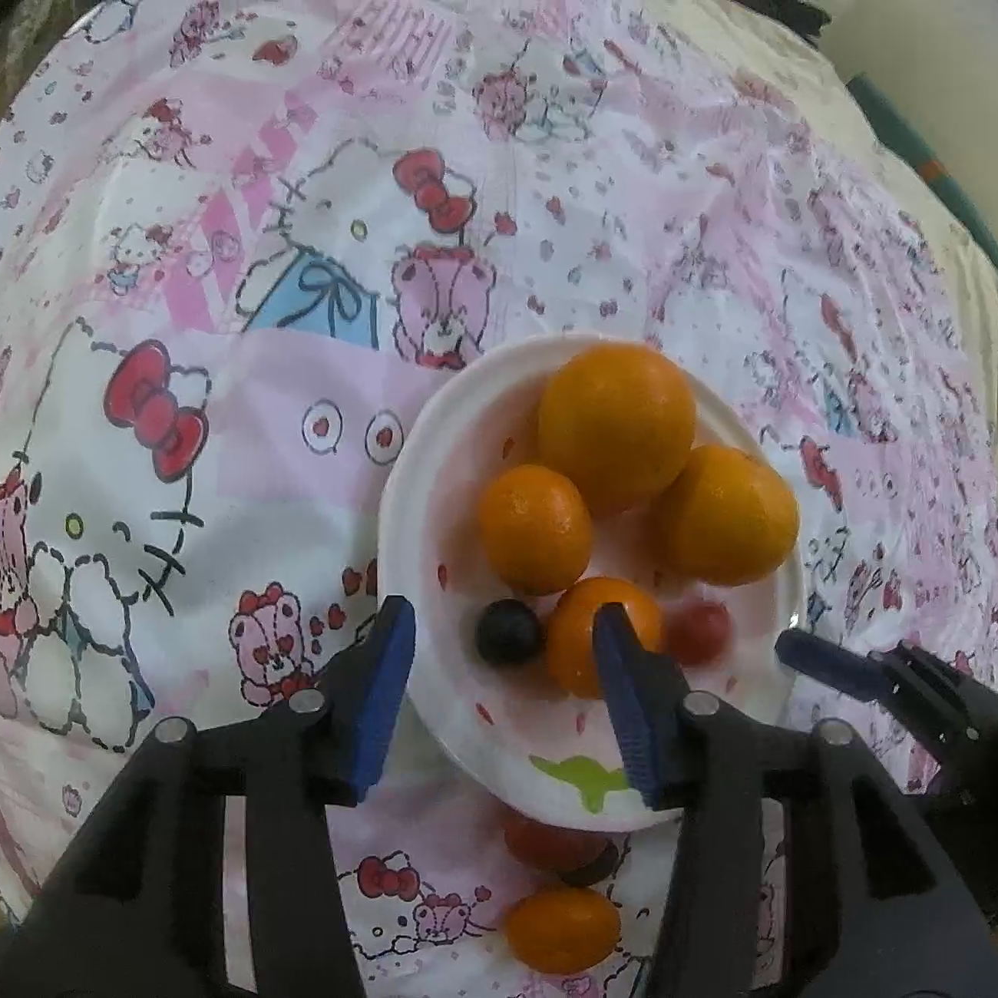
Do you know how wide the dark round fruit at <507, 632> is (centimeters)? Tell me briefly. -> The dark round fruit at <507, 632>: about 2.2 centimeters.
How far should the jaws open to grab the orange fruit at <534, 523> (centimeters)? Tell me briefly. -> 3.6 centimeters or so.
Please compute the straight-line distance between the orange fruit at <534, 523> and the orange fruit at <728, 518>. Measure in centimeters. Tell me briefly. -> About 7.7 centimeters, straight-line.
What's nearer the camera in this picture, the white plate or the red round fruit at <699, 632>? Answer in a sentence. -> Pretty sure it's the white plate.
